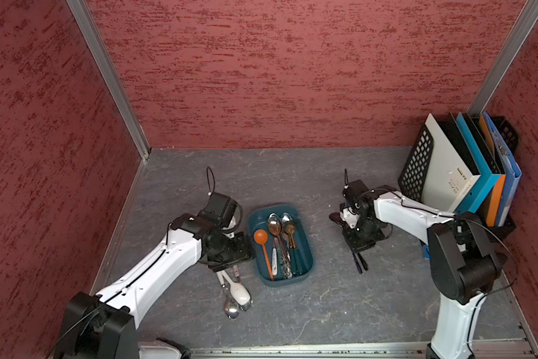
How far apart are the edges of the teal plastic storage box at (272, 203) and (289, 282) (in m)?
0.238
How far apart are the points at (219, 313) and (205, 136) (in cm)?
65.4
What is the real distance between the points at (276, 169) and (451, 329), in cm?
73.9
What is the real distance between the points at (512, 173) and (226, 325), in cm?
80.9
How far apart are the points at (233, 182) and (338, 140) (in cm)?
43.1
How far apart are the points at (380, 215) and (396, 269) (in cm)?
31.1
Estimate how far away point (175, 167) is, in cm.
118.8
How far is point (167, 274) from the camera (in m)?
0.510
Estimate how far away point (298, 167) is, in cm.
117.7
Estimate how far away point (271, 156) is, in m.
1.217
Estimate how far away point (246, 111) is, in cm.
113.1
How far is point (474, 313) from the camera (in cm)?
56.5
